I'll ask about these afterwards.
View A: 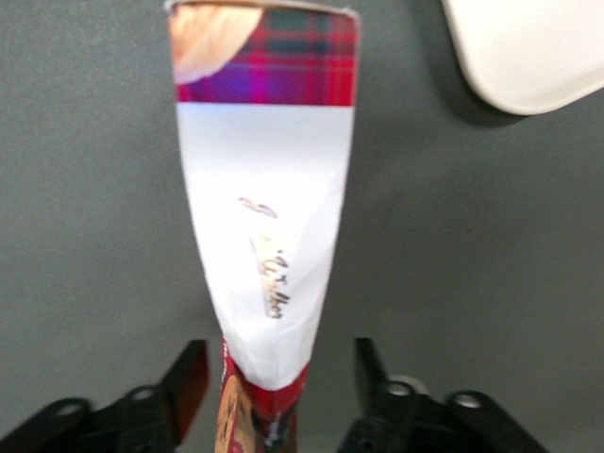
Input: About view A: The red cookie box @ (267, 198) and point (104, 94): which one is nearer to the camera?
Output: The red cookie box @ (267, 198).
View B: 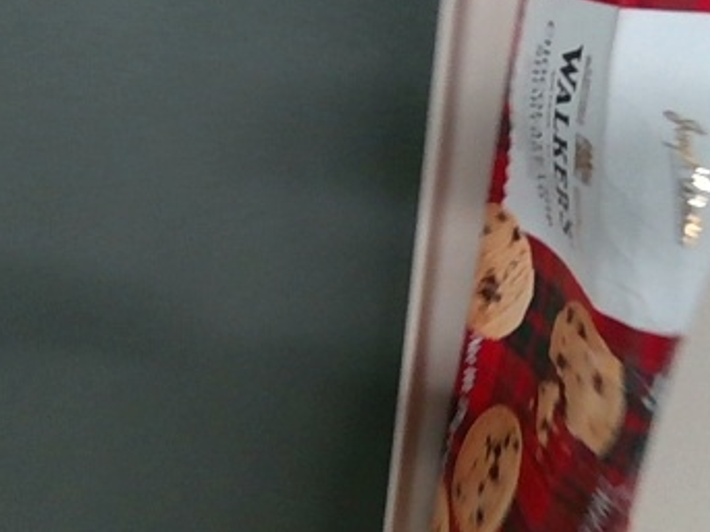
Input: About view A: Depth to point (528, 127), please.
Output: 17.2 cm.
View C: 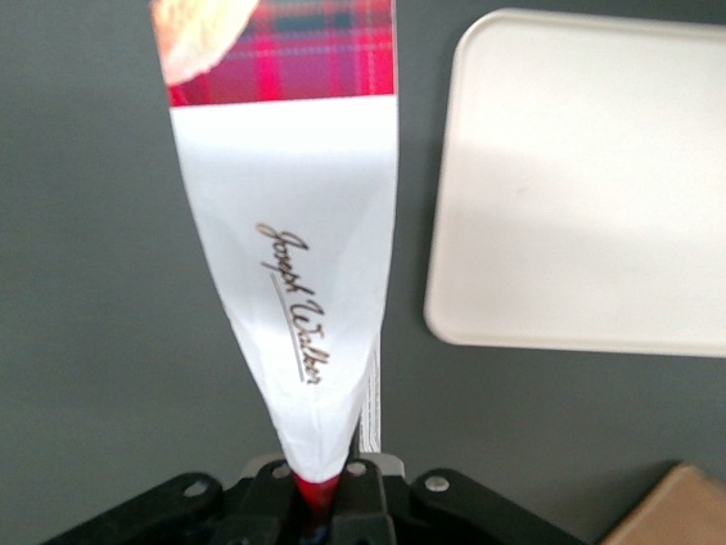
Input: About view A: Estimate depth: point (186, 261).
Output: 18.5 cm.
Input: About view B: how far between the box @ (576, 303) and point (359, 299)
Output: 9.4 cm.
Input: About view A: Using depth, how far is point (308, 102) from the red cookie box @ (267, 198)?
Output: 2.3 cm.
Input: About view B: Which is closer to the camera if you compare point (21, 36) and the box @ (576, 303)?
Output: The box @ (576, 303).
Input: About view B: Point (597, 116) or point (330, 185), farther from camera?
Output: Point (330, 185).
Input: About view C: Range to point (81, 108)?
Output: 37.8 cm.
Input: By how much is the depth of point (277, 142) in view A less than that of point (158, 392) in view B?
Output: 22.6 cm.
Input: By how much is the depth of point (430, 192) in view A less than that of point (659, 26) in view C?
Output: 18.9 cm.
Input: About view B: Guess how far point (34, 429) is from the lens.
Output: 31.2 cm.
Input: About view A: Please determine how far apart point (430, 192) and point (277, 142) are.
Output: 12.1 cm.
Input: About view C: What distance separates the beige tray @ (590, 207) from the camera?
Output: 41.4 cm.
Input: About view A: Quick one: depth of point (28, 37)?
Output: 14.4 cm.
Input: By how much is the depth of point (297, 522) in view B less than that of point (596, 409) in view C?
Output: 15.2 cm.
